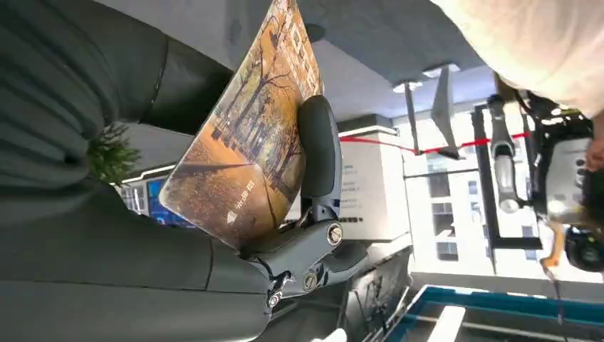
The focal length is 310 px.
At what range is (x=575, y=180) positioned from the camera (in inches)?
52.63

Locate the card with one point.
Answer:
(250,152)

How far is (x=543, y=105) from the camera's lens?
147.2 centimetres

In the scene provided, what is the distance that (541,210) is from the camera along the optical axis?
147.0 centimetres
